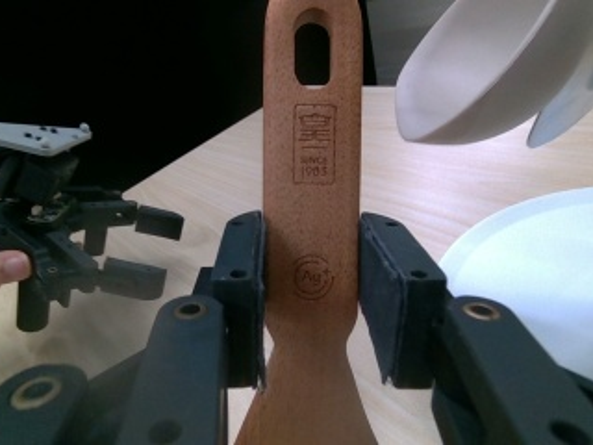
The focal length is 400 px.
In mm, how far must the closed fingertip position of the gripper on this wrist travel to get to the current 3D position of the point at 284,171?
29

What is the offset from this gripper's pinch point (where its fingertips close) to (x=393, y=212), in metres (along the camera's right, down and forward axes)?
(0.074, -0.016, 0.212)

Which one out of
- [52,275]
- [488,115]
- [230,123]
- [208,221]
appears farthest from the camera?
[230,123]

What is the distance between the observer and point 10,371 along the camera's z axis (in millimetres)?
305

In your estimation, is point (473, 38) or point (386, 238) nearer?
point (386, 238)

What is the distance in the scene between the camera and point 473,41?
0.160m

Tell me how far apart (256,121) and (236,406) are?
1.510ft

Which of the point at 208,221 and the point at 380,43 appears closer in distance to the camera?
the point at 208,221

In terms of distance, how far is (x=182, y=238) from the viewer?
0.391m

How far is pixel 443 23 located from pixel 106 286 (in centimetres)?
24.0

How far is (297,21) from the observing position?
0.303 feet

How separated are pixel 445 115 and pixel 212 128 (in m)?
1.422

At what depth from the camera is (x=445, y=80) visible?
0.529ft

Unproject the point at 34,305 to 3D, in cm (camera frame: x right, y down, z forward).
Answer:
(-19.9, 6.3, 29.3)

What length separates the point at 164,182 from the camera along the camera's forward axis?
52.1 centimetres

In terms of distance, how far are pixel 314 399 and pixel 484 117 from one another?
0.087 meters

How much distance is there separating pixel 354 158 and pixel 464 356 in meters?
0.049

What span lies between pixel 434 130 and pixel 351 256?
56mm

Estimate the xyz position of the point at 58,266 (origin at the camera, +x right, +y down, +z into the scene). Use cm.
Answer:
(-14.8, 2.7, 24.0)

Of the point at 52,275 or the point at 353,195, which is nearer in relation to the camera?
the point at 353,195

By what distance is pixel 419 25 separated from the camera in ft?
4.795

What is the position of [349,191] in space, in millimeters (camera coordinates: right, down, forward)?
(12, -7, 94)

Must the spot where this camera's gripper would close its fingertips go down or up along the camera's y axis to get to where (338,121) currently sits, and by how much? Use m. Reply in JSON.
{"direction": "up", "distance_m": 0.031}

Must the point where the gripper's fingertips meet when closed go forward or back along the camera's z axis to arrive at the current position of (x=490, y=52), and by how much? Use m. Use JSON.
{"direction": "forward", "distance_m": 0.041}

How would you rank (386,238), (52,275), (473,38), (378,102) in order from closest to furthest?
(386,238)
(473,38)
(52,275)
(378,102)

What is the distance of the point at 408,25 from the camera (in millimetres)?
1489

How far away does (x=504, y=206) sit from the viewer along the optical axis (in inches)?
11.48
